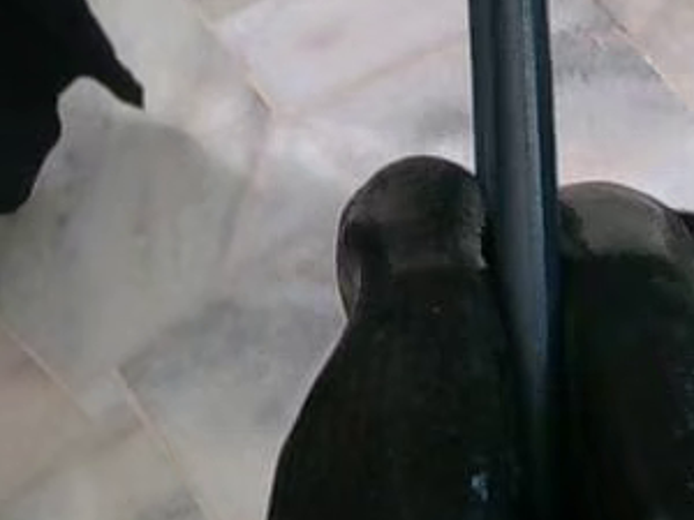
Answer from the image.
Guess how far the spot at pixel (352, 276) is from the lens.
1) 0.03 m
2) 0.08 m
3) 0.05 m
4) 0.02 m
2
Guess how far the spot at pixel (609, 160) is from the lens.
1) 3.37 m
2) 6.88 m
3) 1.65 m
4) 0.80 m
4
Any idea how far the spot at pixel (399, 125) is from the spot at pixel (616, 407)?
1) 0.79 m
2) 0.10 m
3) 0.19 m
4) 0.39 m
1
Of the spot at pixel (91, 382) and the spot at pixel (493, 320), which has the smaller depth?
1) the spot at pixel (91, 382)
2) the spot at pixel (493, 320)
2
